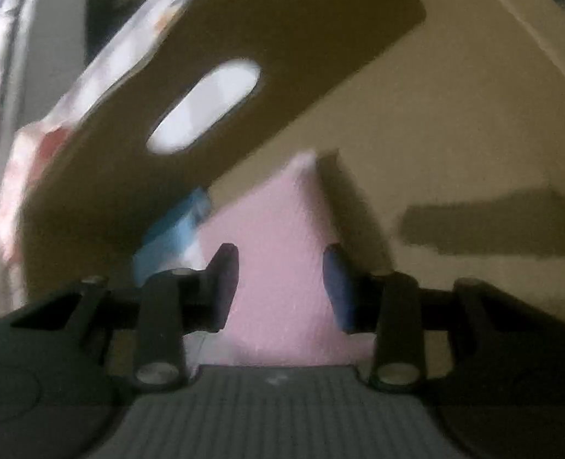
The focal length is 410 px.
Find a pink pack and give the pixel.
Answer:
(272, 218)

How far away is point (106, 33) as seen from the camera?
1.114 metres

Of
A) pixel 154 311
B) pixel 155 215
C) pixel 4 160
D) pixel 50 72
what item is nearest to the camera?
pixel 154 311

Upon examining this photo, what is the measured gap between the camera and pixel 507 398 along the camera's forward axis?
0.171 ft

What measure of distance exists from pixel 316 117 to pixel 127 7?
116.3cm

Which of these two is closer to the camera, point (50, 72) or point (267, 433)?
point (267, 433)

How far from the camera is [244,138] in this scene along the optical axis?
0.231m

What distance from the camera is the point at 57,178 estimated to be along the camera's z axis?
20.6cm

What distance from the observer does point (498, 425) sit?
0.048 m

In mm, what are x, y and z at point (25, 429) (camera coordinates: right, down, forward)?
(-35, 30, 44)

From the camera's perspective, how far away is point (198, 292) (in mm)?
94

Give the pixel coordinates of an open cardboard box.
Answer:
(300,5)

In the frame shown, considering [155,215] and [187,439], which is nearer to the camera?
[187,439]

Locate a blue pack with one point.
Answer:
(174, 229)

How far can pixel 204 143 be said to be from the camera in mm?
223

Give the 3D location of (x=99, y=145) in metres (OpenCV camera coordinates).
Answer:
(-0.097, -0.042, 0.197)

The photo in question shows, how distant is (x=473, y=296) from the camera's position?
0.081m

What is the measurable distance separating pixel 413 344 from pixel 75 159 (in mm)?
196

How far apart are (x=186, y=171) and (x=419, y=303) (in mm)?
187

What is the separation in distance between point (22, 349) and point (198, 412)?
3.4cm
